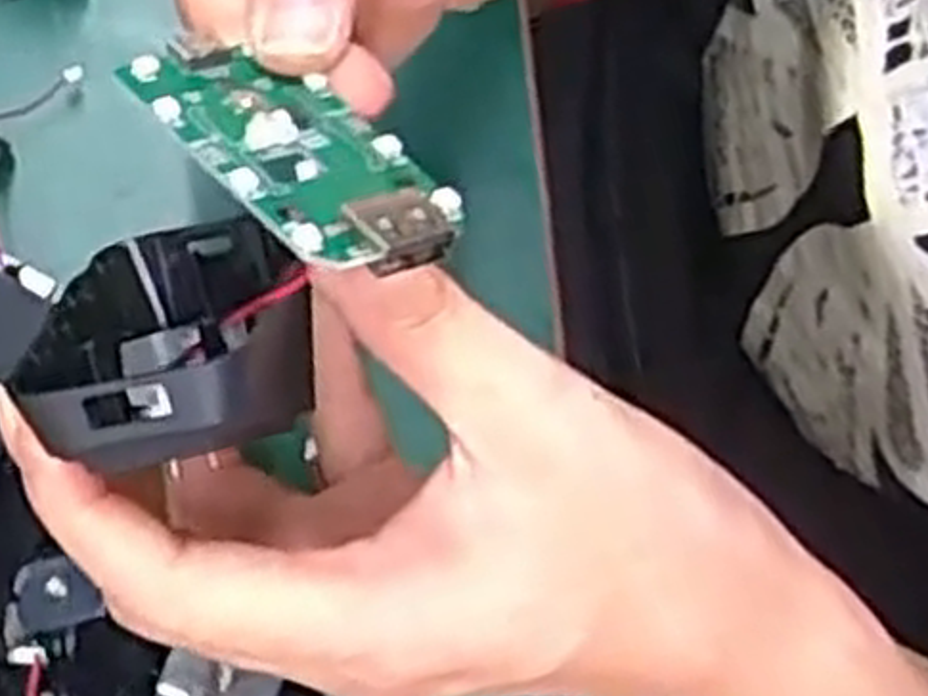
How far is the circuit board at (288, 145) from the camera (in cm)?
22.0
